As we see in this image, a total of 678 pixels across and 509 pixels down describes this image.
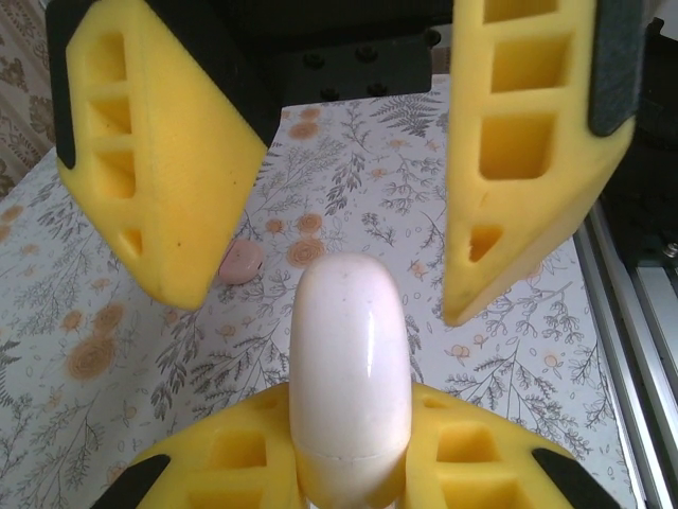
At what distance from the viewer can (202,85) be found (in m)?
0.099

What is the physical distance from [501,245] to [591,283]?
349 millimetres

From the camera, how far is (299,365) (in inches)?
2.50

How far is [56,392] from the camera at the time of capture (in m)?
0.357

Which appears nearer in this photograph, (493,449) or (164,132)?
(493,449)

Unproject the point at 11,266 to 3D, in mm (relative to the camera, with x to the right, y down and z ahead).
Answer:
(-381, 13, 469)

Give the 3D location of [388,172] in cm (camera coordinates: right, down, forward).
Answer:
(5.3, -9.6, 48.0)

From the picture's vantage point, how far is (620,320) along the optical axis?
1.093ft

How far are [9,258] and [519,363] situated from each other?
558 mm

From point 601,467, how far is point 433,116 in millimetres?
423

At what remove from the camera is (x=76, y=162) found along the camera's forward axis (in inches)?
3.45

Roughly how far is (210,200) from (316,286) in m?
0.049

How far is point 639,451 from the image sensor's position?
0.889 feet

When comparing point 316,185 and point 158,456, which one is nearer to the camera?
point 158,456

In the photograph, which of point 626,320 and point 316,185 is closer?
point 626,320

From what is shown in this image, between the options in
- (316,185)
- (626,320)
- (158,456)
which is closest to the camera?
(158,456)

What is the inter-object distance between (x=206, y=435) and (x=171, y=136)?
0.199 ft

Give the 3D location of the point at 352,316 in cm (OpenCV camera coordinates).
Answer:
(0.1, 0.9, 6.4)

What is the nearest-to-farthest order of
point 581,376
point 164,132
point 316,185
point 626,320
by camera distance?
point 164,132 < point 581,376 < point 626,320 < point 316,185

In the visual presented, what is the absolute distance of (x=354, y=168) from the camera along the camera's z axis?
0.494 meters

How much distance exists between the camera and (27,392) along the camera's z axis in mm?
361

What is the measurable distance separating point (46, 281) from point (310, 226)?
0.971 feet

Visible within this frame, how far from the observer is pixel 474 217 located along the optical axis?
0.064 metres
